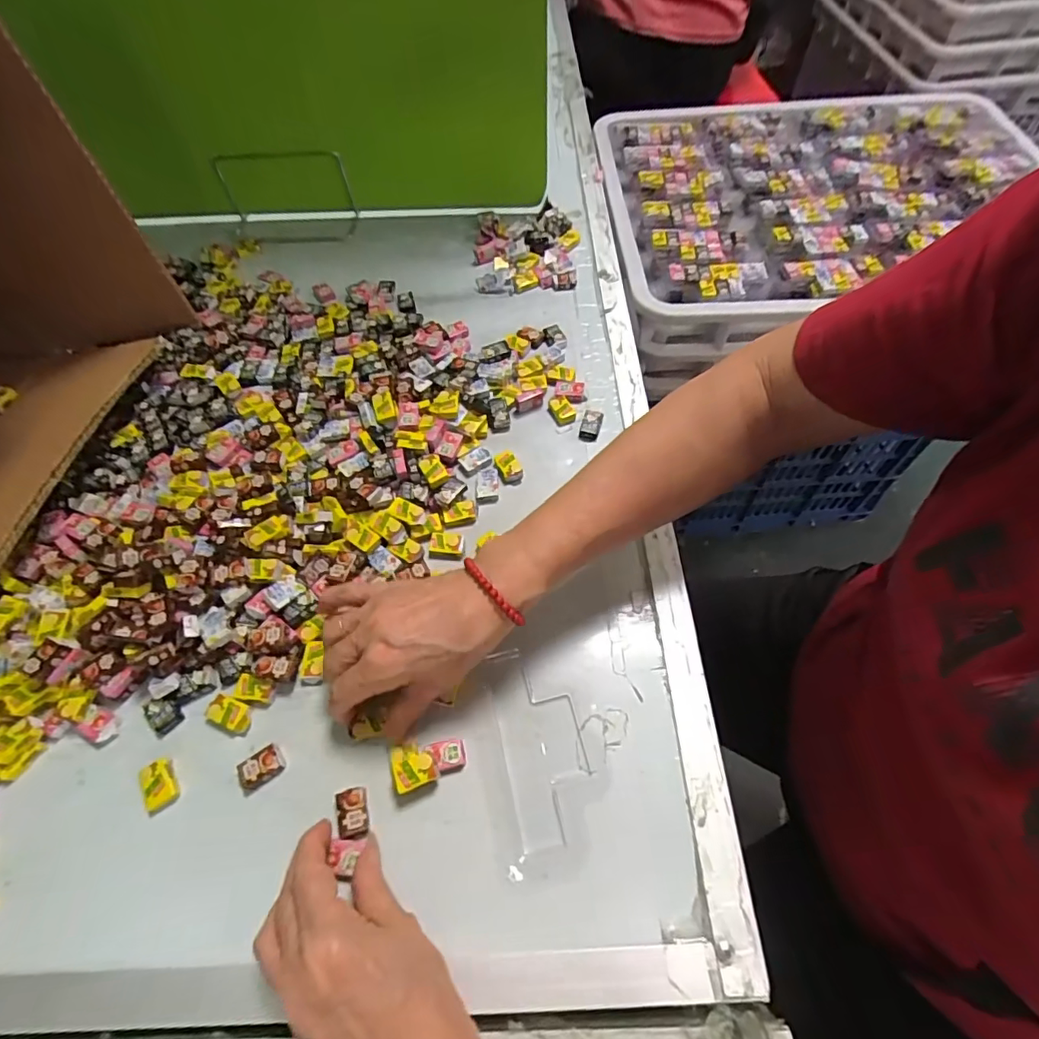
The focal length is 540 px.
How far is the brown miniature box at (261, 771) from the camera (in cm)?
33.8
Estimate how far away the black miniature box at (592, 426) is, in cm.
47.1
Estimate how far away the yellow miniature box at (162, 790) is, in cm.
33.6
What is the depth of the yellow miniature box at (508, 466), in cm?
44.9
